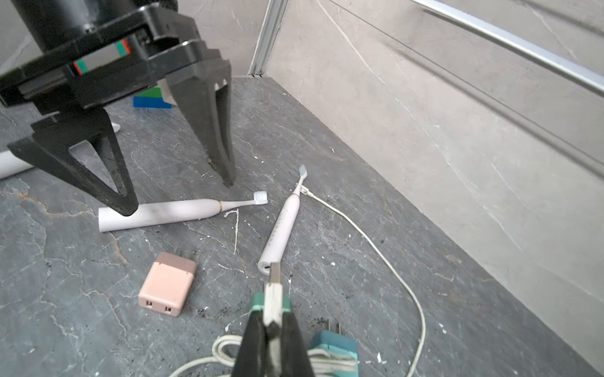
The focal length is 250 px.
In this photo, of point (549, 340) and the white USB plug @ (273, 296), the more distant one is point (549, 340).
